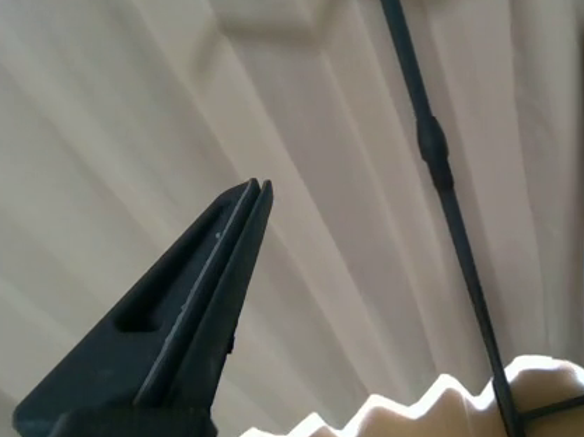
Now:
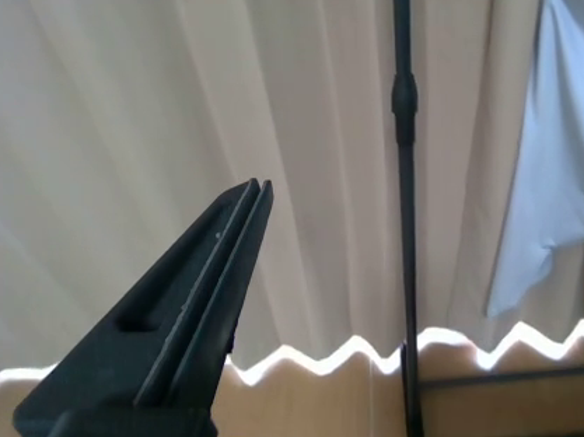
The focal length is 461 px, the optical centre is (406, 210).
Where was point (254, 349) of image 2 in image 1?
[343, 403]
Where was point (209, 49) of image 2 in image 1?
[233, 134]
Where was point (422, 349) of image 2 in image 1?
[514, 378]
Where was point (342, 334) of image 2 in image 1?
[427, 374]
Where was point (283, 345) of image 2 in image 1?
[372, 394]
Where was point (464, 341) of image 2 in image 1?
[561, 363]
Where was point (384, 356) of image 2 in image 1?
[476, 392]
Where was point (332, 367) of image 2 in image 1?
[425, 409]
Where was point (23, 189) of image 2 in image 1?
[100, 301]
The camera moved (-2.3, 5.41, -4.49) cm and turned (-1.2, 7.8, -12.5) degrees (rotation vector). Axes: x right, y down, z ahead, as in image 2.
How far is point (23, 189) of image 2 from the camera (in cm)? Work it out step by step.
Same point in image 1: (100, 301)
Lens distortion: too large to triangulate
Depth by eye: about 86.4 cm
